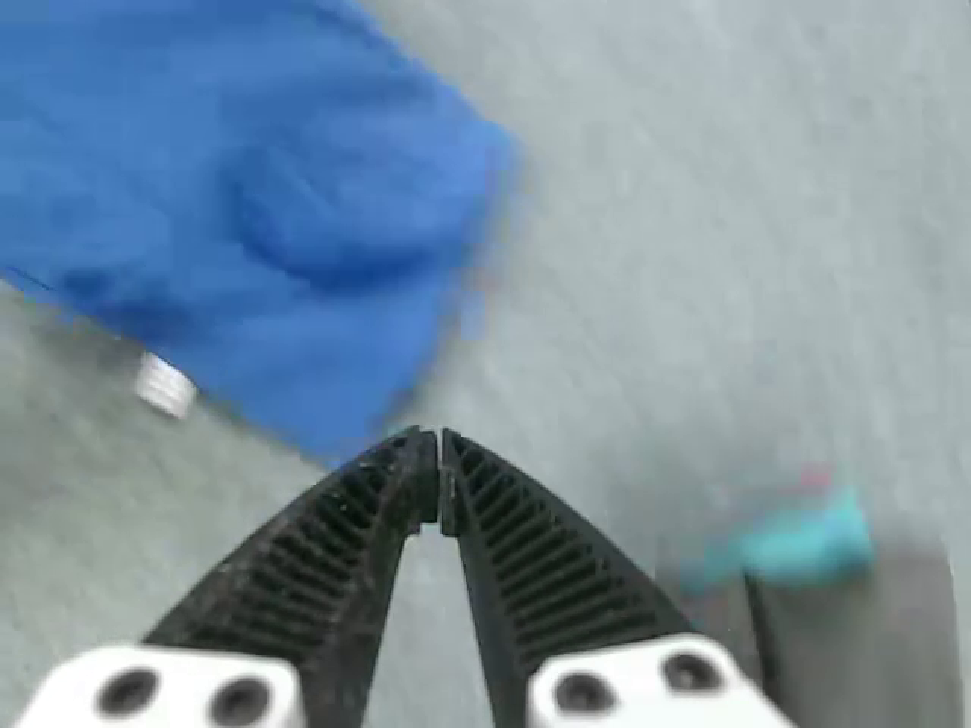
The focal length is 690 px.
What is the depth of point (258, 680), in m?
0.07
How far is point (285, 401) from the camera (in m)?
0.26
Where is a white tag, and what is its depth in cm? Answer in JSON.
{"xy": [160, 384], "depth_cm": 24.8}
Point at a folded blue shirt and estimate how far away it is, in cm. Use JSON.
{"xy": [260, 213], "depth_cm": 25.0}
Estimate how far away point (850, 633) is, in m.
0.23
